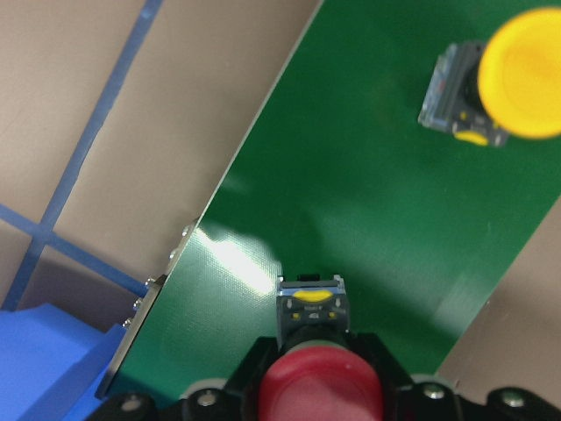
the spot at [476, 210] vs the spot at [450, 59] nearer camera ... The spot at [450, 59]
the spot at [435, 322] vs the spot at [110, 132] nearer camera ... The spot at [435, 322]
depth reading for the spot at [447, 145] ... 0.201 m
distance from camera to the spot at [166, 350] ... 0.222 m
the spot at [265, 132] camera range ... 0.203 m
